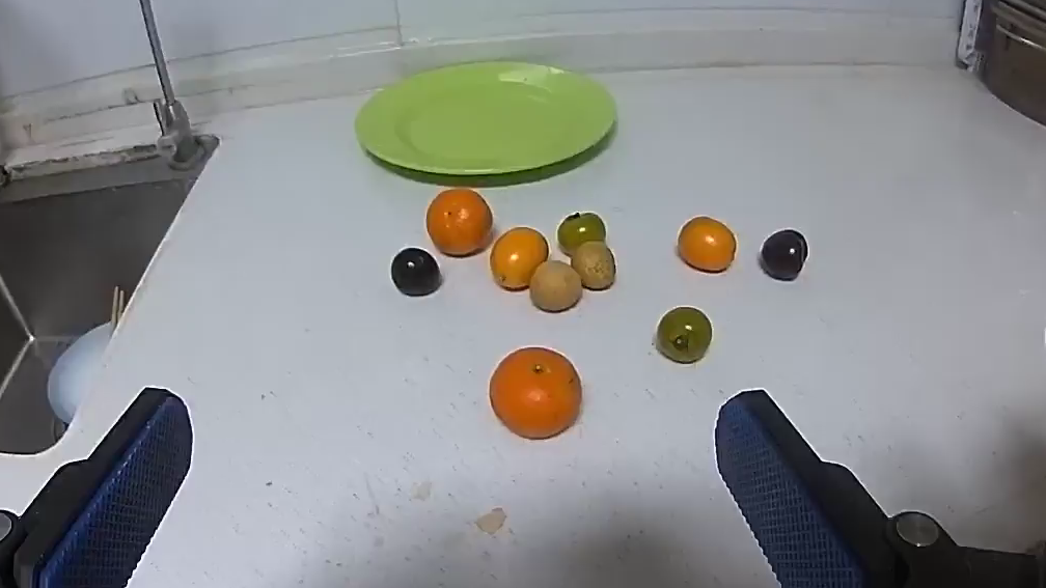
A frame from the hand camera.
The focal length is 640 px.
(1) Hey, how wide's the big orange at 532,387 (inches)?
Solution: 1.6 in.
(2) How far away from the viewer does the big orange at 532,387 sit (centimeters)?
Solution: 26.5 cm.
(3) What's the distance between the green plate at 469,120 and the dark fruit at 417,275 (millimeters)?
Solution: 229 mm.
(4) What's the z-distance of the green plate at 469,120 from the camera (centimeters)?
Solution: 55.5 cm.
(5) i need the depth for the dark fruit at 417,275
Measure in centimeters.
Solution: 36.1 cm.
